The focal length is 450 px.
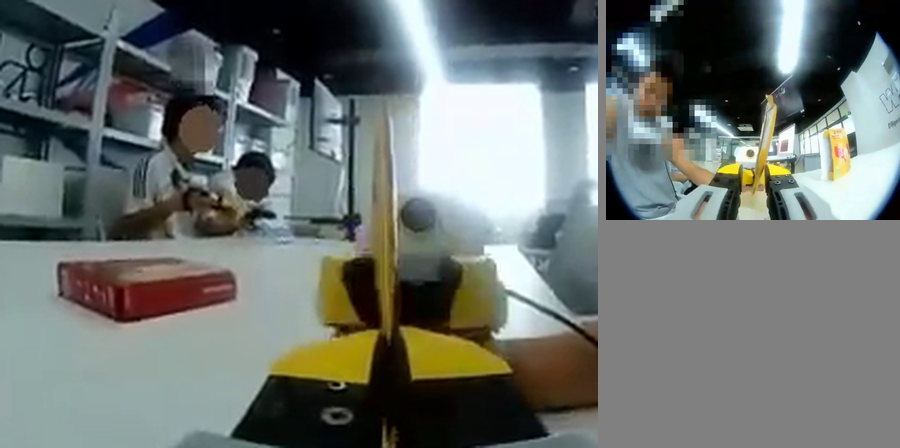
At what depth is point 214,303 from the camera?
691 mm

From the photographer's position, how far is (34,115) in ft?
7.01

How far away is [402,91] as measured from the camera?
4962mm

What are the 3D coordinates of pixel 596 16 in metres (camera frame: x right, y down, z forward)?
(2.703, -1.851, 3.094)

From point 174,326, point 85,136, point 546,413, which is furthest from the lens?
point 85,136

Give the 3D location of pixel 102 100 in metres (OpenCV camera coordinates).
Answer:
(-1.241, -0.673, 2.494)

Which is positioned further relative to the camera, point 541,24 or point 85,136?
point 541,24

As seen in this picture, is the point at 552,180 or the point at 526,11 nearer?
the point at 526,11

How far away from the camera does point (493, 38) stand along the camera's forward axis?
4000 millimetres

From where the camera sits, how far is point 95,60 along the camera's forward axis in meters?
3.00

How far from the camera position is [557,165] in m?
4.13

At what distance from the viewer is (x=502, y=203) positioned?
4330 millimetres

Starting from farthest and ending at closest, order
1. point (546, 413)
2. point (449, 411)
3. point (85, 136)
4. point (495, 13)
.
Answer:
point (495, 13), point (85, 136), point (546, 413), point (449, 411)

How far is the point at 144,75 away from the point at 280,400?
3618 millimetres

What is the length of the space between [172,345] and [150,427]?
19.6 cm

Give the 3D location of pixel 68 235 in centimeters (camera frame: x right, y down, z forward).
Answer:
(-146.4, 14.6, 256.3)

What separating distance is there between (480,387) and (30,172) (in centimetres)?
262.8

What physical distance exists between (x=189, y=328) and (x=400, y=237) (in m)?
0.37

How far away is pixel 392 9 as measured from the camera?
371.4cm

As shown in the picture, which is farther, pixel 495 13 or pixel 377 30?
pixel 377 30

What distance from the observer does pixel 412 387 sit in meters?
0.09

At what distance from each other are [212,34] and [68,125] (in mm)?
2324

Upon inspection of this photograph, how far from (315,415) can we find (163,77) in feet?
11.65
